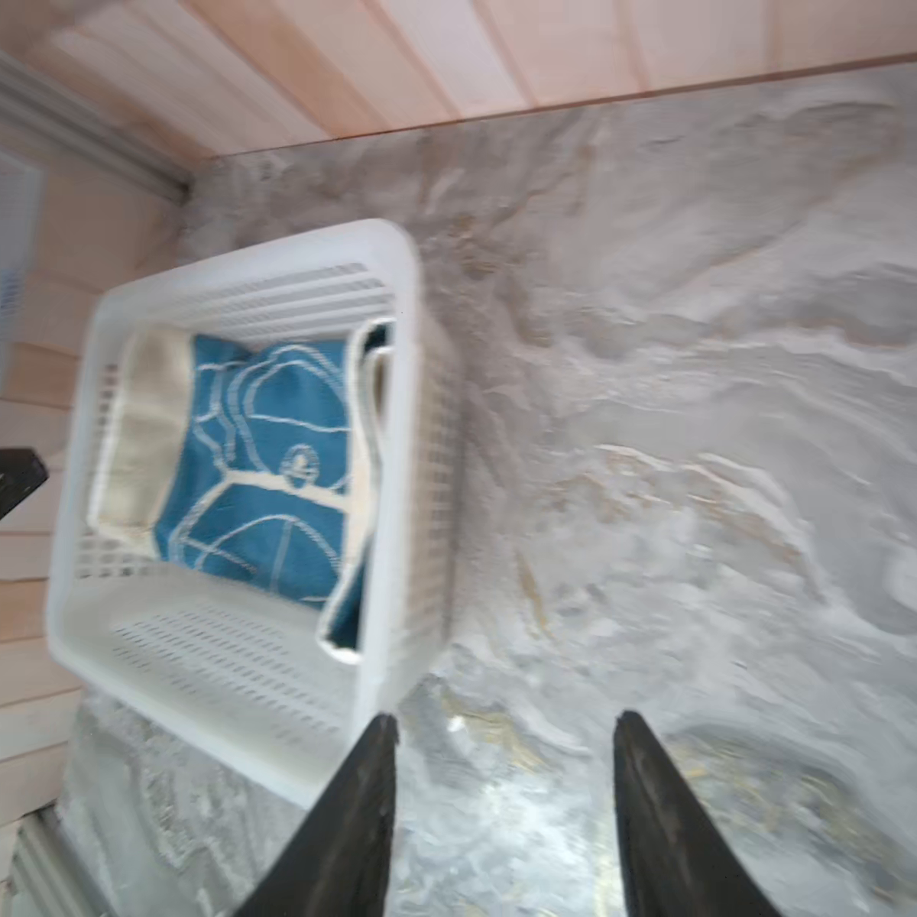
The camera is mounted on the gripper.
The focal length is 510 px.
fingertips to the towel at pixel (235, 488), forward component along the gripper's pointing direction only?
285 millimeters
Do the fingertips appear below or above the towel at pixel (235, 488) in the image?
Below
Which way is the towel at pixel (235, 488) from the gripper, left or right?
Left
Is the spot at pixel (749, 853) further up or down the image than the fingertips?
Down
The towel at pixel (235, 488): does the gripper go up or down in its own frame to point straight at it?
Down
